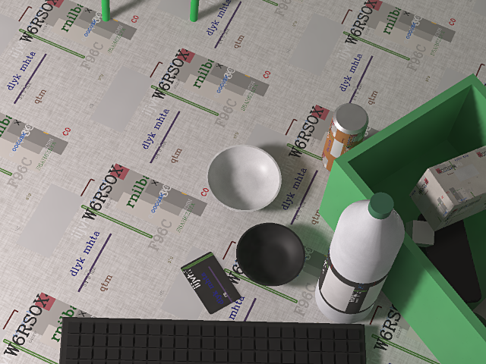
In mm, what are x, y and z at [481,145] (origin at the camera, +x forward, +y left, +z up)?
(1844, -362, 55)

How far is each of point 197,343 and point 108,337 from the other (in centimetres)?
12.6

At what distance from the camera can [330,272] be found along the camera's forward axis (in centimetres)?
166.6

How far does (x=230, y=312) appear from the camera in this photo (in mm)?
1768

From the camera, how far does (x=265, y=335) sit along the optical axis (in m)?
1.737

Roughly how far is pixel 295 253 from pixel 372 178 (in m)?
0.167

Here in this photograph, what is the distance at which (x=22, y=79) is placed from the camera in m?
1.920

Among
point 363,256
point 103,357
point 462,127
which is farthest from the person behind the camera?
point 462,127

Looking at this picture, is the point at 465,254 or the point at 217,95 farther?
the point at 217,95

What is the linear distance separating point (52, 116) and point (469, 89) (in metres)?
0.639

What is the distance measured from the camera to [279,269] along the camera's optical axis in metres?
1.800

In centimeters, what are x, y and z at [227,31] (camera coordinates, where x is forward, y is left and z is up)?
(199.1, 2.5, 24.6)

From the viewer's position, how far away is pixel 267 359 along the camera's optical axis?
1.724 metres

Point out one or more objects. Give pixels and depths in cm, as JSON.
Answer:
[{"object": "cube", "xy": [420, 233], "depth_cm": 175.1}, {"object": "bowl", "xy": [270, 254], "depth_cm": 181.0}]

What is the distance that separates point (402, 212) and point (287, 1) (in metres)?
0.422

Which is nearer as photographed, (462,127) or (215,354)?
(215,354)

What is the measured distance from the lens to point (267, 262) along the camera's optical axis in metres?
1.803

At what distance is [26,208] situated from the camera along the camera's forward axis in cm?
181.9
